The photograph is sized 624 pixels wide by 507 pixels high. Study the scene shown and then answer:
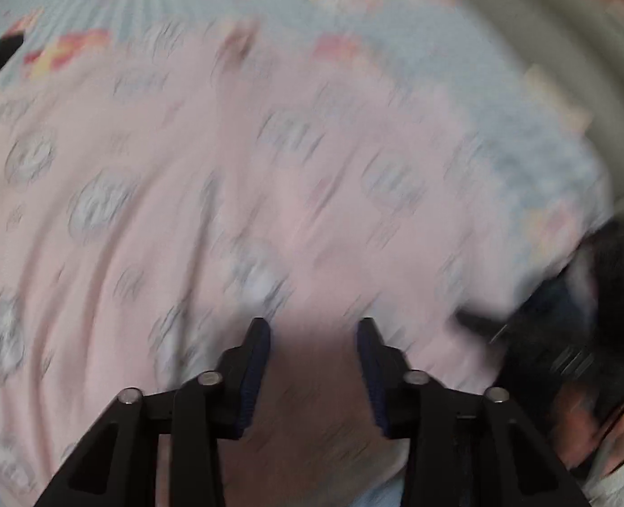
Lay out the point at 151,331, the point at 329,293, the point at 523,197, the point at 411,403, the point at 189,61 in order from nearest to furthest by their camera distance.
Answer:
1. the point at 411,403
2. the point at 151,331
3. the point at 329,293
4. the point at 189,61
5. the point at 523,197

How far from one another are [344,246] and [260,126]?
0.102 meters

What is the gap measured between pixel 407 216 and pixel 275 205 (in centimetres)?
9.8

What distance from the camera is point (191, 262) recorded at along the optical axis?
0.412 ft

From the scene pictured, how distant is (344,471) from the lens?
11.1 centimetres

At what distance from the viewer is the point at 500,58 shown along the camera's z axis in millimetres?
404

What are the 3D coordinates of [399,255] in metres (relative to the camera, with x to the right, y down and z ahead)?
(0.057, 0.001, 0.175)

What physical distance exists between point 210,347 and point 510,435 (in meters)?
0.123

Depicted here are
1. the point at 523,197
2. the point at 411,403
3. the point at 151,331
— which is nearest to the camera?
the point at 411,403

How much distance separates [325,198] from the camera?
6.72 inches

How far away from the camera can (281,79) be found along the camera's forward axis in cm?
21.2

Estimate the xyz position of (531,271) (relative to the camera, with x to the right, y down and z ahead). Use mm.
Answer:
(220, 18, 213)

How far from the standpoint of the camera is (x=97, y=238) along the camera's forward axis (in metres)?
0.112

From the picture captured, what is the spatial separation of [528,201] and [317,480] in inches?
13.13

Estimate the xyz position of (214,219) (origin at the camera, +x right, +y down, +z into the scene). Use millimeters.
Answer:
(-51, -18, 137)

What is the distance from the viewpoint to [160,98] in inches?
6.41

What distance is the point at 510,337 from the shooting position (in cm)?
14.6

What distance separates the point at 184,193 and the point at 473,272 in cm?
21.5

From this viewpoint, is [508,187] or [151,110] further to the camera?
[508,187]

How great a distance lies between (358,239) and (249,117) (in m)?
0.115

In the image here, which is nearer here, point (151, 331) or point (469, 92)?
point (151, 331)

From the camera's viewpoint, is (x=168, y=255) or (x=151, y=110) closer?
(x=168, y=255)

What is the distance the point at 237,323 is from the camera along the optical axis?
0.124m
